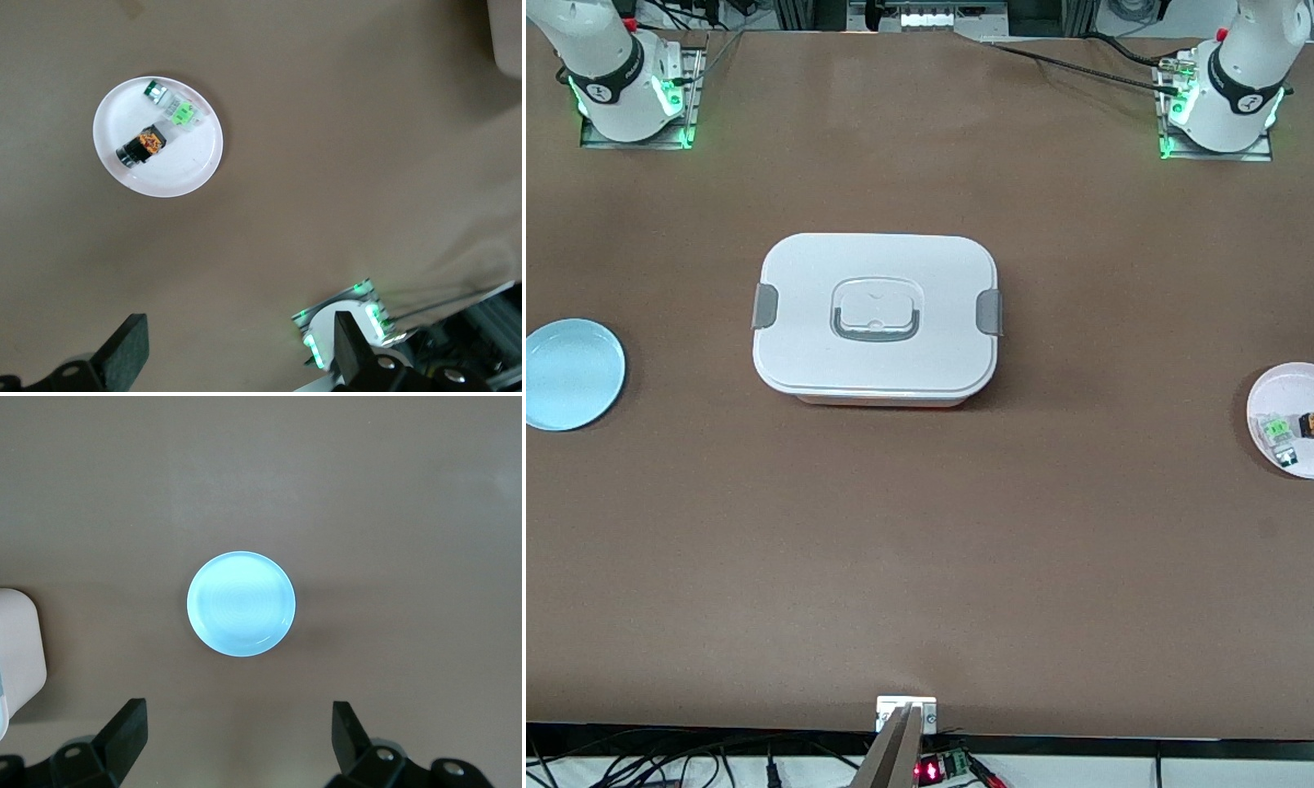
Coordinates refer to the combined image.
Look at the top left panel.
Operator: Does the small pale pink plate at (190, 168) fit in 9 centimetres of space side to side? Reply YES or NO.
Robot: NO
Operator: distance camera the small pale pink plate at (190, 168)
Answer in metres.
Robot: 0.512 metres
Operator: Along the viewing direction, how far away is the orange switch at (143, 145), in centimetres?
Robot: 45.4 centimetres
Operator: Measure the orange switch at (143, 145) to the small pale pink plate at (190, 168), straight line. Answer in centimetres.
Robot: 8.4 centimetres
